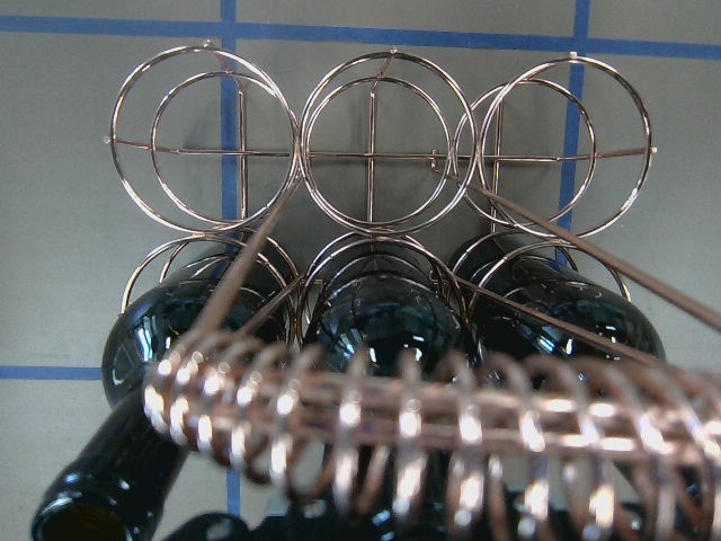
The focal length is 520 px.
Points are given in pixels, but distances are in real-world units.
Operator: Measure how far pixel x=190, y=64 and pixel x=230, y=76 are from each other. Reply in plain English.
Robot: The distance of pixel x=190, y=64 from pixel x=230, y=76 is about 2.7 cm.
Operator: what depth is pixel x=145, y=180 at
Reply in plain English.
Robot: Looking through the camera, pixel x=145, y=180 is about 35.9 cm away.
Operator: Estimate how far from the lens pixel x=190, y=64 is. Reply in plain English.
Robot: Relative to the camera, pixel x=190, y=64 sits at a depth of 34.7 cm.
Operator: Figure out whether pixel x=526, y=80 or pixel x=376, y=362 is nearer the camera. Reply in plain English.
Robot: Between pixel x=376, y=362 and pixel x=526, y=80, the one closer to the camera is pixel x=376, y=362.
Operator: Say whether pixel x=230, y=76 is located less than 60 cm from the camera that shot this.
Robot: Yes
Operator: Does pixel x=24, y=250 appear closer to the camera than pixel x=528, y=299 in this picture?
Robot: No
